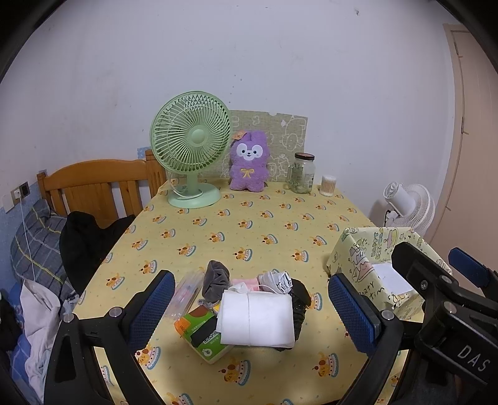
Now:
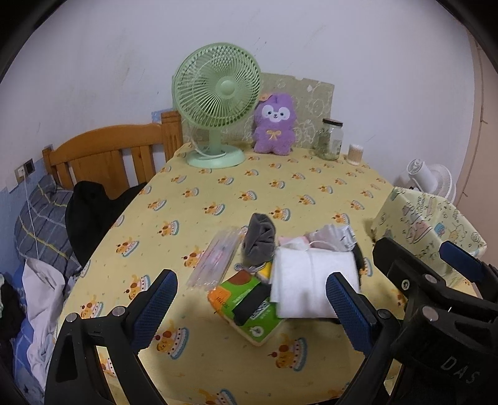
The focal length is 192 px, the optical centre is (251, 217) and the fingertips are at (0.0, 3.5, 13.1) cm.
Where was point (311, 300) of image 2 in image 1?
[247, 333]
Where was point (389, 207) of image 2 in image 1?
[340, 247]
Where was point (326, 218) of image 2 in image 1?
[285, 256]
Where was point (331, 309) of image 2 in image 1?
[266, 340]
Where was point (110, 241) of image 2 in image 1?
[101, 276]
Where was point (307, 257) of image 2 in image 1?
[246, 299]
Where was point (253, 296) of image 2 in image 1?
[207, 326]
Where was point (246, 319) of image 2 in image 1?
[200, 343]
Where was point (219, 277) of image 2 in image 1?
[183, 310]
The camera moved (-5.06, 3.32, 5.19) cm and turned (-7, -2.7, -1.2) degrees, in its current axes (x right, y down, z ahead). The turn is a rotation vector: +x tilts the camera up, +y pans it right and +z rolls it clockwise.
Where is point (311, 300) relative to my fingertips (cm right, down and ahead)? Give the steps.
Match in image 1: (247, 333)
Lens distortion: too large to triangulate
Estimated depth ≈ 15.0 cm
Right of the camera ≈ 5.2 cm
Down from the camera ≈ 7.2 cm
From the fingertips = (right, down, depth) - fingertips = (5.2, 7.2, 15.0) - (0.0, 3.5, 13.1) = (5.2, 3.7, 1.9) cm
Between the fingers? no
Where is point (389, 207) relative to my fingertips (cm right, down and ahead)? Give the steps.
Match in image 1: (340, 247)
Lens distortion: too large to triangulate
Estimated depth ≈ 23.9 cm
Right of the camera ≈ 21.3 cm
Down from the camera ≈ -1.7 cm
From the fingertips = (right, down, depth) - fingertips = (21.3, -1.7, 23.9) - (0.0, 3.5, 13.1) = (21.3, -5.2, 10.8) cm
Between the fingers? no
